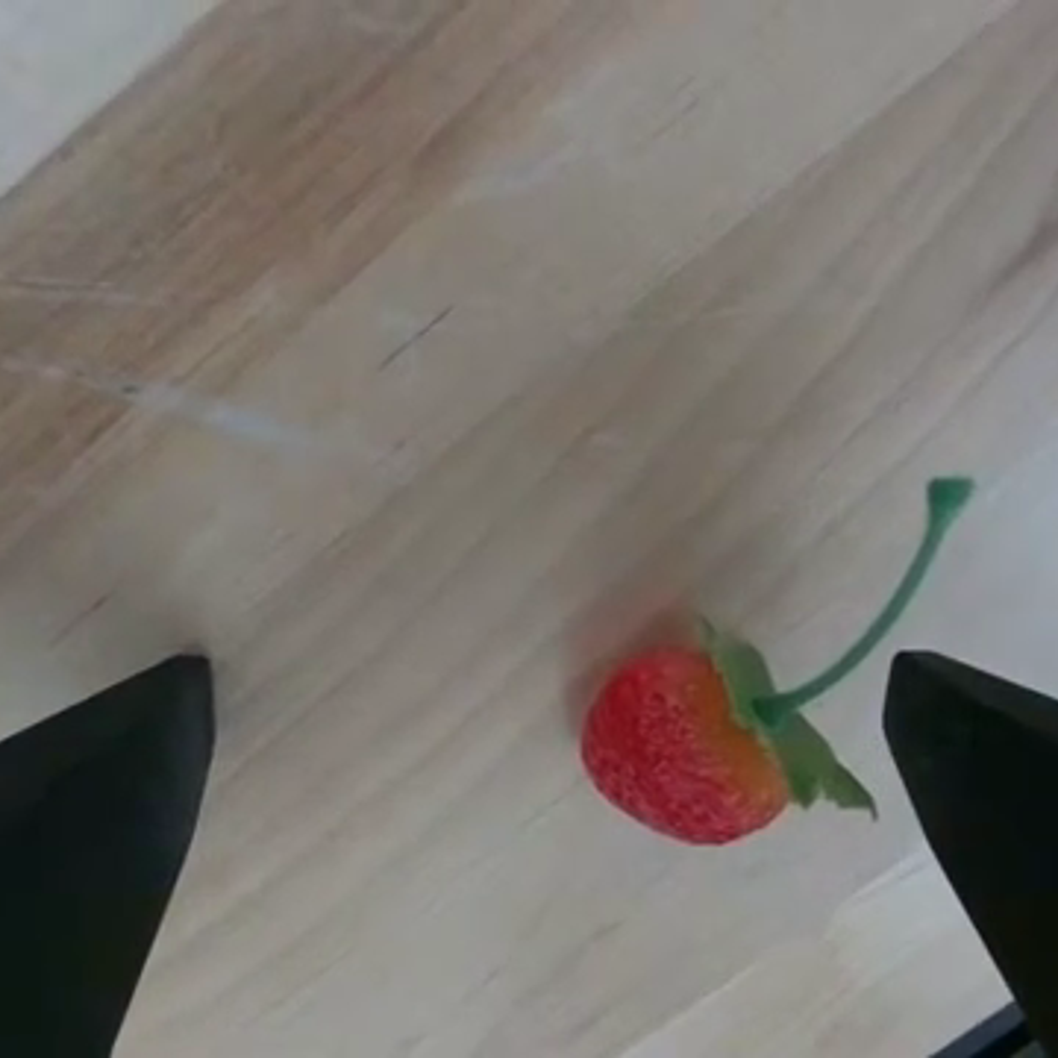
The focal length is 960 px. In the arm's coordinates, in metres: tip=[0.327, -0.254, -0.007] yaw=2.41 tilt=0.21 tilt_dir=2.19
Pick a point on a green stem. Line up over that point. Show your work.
Green stem: pixel (886, 621)
Going straight down, the gripper lands at: (547, 680)
Gap right in the image ≈ 0.044 m
Gap up in the image ≈ 0.003 m
Image right, in the arm's axes = (cos(yaw), sin(yaw)) = (cos(2.41), sin(2.41)) = (-0.744, 0.668)
Image up, in the arm's axes = (-sin(yaw), cos(yaw)) = (-0.668, -0.744)
Move = gap right * image right + gap up * image up = 0.044 * (-0.744, 0.668) + 0.003 * (-0.668, -0.744) = (-0.035, 0.027) m
Goal = tip + move = (0.327, -0.254) + (-0.035, 0.027) = (0.292, -0.227) m
Distance to move = sqrt((-0.035)^2 + 0.027^2) = 0.044 m
Lined up before the move (within 0.02 m)? 0.044 >= 0.02, so no
